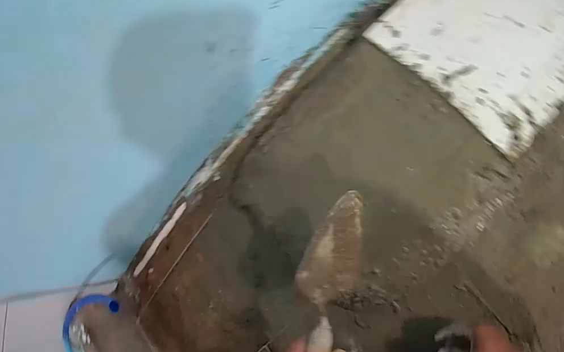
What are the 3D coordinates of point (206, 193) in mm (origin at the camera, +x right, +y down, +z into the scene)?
(-173, 36, 787)

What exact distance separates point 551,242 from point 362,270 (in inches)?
13.35

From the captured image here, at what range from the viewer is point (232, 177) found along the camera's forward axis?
0.745 meters

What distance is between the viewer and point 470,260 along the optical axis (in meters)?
0.521

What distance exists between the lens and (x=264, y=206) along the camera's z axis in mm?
669

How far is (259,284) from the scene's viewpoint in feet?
2.334

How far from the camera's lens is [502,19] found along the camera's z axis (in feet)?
1.621

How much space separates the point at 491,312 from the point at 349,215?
0.323 metres

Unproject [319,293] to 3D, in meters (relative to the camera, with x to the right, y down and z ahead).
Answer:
(0.050, 0.162, 0.464)

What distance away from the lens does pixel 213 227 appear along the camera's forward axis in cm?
78.3

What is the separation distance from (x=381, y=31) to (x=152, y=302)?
2.758ft

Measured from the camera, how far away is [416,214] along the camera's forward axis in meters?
0.539

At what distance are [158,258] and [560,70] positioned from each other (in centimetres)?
95.2

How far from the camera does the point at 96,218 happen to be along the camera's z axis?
665mm

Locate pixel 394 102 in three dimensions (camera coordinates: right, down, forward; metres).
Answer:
(0.185, -0.128, 0.566)

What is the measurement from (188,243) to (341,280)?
0.434 metres

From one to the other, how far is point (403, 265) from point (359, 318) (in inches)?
5.59

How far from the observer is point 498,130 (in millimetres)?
484
